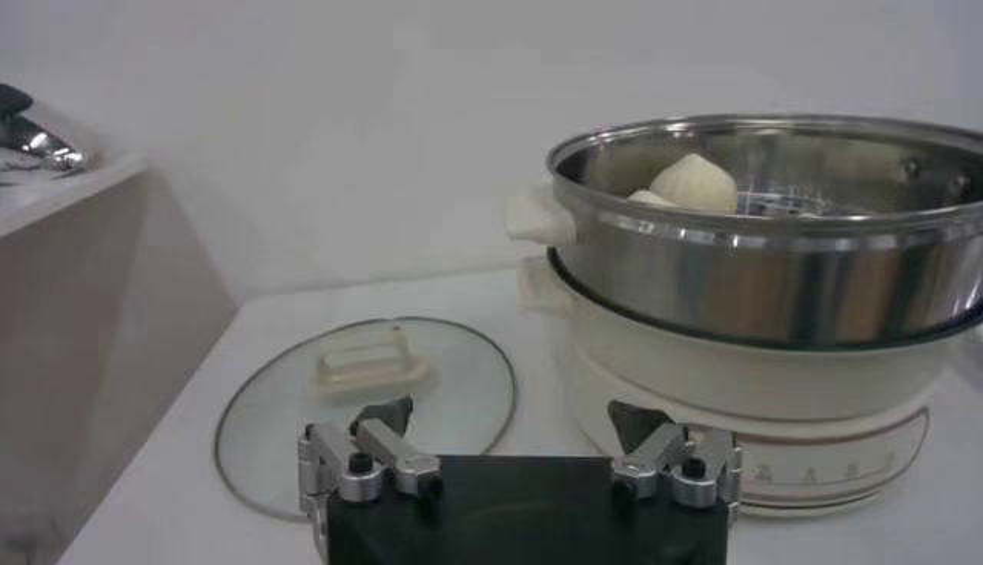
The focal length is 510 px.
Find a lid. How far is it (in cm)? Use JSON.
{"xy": [374, 361], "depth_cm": 47.7}
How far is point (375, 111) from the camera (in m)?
0.624
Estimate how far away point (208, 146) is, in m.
0.634
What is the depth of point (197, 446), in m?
0.455
